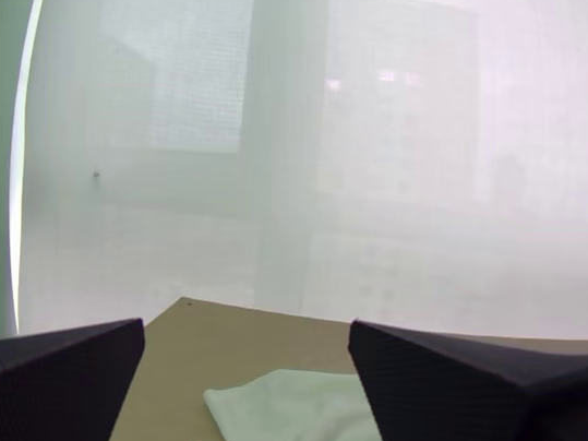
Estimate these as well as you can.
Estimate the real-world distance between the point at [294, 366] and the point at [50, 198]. 54.4 cm
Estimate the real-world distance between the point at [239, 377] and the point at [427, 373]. 34.0 cm
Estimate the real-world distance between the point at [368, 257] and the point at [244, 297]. 20.4 cm
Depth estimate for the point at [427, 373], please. 7.0 cm
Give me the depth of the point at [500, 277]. 56.0 cm
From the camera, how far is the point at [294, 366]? 40.9 cm
